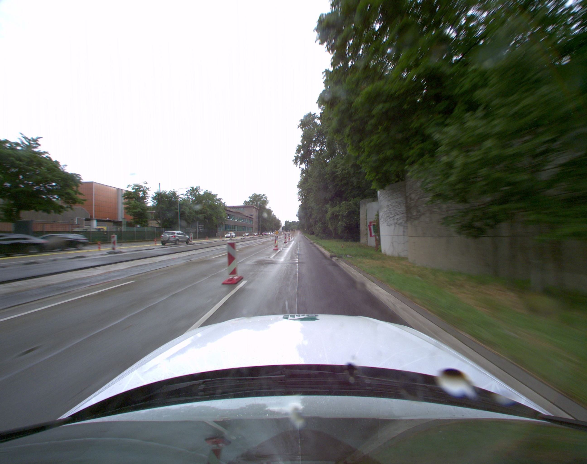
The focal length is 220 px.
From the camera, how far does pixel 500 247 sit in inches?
268

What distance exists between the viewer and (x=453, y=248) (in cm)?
766

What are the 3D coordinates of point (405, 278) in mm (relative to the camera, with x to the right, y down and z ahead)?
(3111, 1343, 6303)

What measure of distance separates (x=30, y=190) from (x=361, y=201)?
32.0 metres

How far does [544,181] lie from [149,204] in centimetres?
5309

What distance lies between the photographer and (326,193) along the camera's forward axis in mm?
33475

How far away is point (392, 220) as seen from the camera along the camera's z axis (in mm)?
13080

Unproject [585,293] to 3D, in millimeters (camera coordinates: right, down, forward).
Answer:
(6928, 1486, 5277)

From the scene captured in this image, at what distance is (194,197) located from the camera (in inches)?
2425

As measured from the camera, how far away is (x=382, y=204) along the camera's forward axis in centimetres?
1386

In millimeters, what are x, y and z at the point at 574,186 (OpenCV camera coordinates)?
(4724, -749, 3745)

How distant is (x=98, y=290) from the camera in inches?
224

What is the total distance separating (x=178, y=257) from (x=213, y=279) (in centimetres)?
731

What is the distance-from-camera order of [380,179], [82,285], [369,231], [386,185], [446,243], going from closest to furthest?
1. [82,285]
2. [446,243]
3. [380,179]
4. [386,185]
5. [369,231]

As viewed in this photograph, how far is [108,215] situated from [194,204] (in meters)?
20.1

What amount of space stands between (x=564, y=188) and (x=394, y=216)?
9162mm

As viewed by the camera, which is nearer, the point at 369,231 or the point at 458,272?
the point at 458,272

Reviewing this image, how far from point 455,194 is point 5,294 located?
36.7 ft

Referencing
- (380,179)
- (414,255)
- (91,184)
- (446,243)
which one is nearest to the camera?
(446,243)

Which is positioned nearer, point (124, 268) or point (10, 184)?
point (124, 268)

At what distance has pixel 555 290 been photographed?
5460mm

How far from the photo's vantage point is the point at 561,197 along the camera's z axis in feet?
15.1

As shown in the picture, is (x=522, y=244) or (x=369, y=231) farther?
(x=369, y=231)
